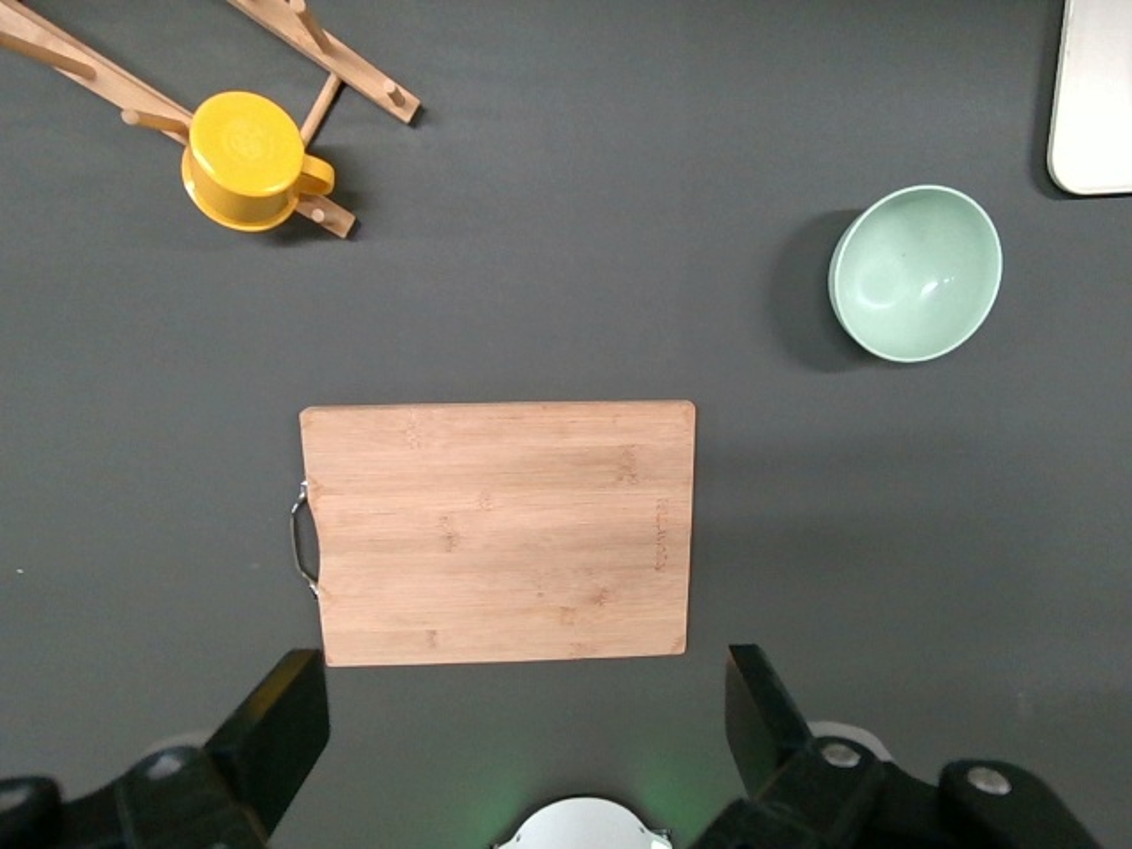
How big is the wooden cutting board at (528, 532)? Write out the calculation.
Real span ≈ 32.4 cm
Edges: (319, 536), (689, 529)
Apparent span = √((689 - 319)² + (536 - 529)²) = 370 px
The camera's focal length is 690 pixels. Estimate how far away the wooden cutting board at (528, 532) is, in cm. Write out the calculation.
Distance from the camera = focal length · real span / apparent span = 690 · 32.4 / 370 = 60.4 cm
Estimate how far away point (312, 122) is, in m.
0.520
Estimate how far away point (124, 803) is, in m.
0.097
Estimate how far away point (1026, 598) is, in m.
0.664
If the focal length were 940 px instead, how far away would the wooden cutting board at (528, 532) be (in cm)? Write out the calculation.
Distance from the camera = focal length · real span / apparent span = 940 · 32.4 / 370 = 82.3 cm
